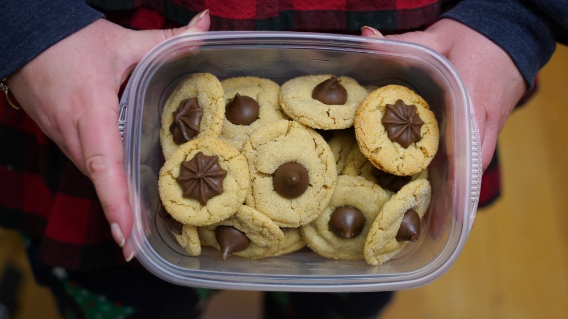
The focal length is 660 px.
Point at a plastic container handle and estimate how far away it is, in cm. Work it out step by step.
Location: (475, 170)
Endpoints: (470, 230), (475, 115)
Apparent size = sqrt((475 - 470)^2 + (230 - 115)^2) = 115 px
Physical size ≈ 6.4 cm
Depth = focal length * physical size / apparent size = 660 * 6.4 / 115 = 36.7 cm
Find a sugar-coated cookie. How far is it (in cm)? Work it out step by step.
Location: (289, 173)
Endpoints: (279, 121), (299, 225)
Apparent size = sqrt((299 - 279)^2 + (225 - 121)^2) = 106 px
Physical size ≈ 6.2 cm
Depth = focal length * physical size / apparent size = 660 * 6.2 / 106 = 38.6 cm
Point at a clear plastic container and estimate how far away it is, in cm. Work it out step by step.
Location: (284, 68)
Endpoints: (125, 142), (480, 170)
Apparent size = sqrt((480 - 125)^2 + (170 - 142)^2) = 356 px
Physical size ≈ 20.8 cm
Depth = focal length * physical size / apparent size = 660 * 20.8 / 356 = 38.6 cm
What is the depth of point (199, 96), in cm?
39.1
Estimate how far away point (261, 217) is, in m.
0.37
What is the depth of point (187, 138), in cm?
38.6
